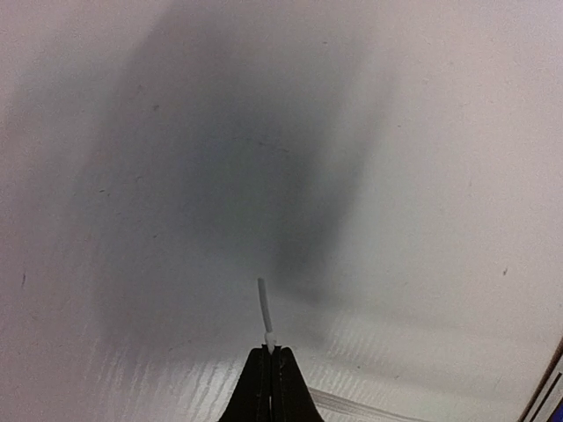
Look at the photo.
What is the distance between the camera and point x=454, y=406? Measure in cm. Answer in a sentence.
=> It's 13.7 centimeters away.
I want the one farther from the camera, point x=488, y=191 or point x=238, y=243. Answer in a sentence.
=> Point x=488, y=191 is the farther one.
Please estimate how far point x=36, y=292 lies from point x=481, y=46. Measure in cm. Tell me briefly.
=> ~26.6 centimeters
